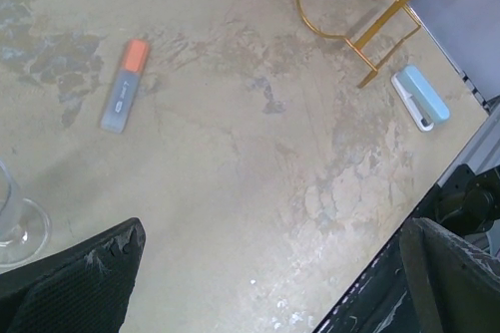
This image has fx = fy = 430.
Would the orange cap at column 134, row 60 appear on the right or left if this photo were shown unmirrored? Left
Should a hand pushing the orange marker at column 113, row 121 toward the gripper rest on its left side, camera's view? Yes
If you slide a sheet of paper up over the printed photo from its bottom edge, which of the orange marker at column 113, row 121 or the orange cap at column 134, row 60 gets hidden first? The orange marker
